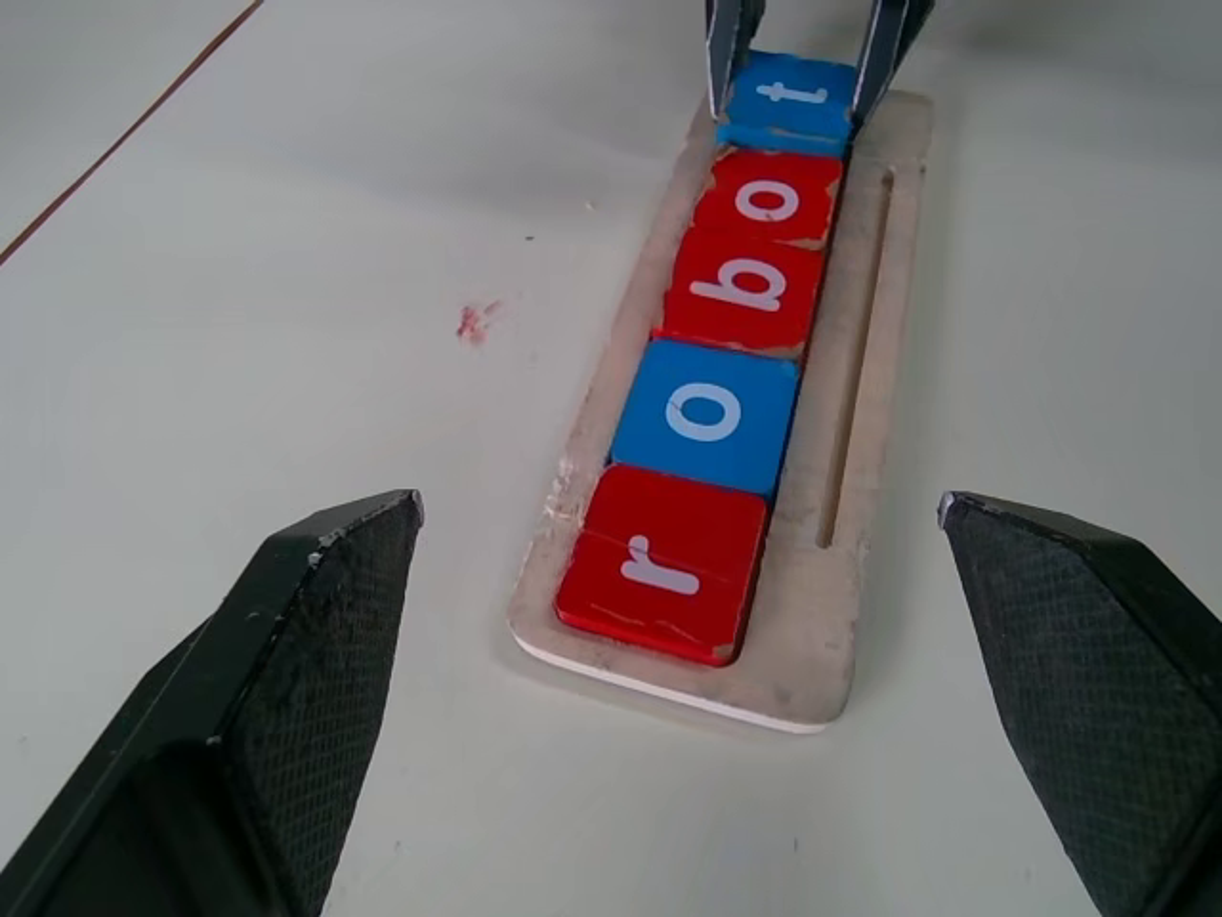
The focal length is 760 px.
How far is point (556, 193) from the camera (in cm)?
18.5
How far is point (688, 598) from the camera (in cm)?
13.0
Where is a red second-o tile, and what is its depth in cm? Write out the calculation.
Location: (770, 195)
Edges: (712, 182), (833, 205)
Size in pixels = √((833 - 712)² + (205 - 182)²) = 123 px
Physical size ≈ 2.9 cm
Distance from the camera = focal length · physical size / size in pixels = 760 · 2.9 / 123 = 17.9 cm
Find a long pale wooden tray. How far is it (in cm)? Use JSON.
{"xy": [791, 677], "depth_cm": 12.5}
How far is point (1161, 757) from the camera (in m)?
0.063
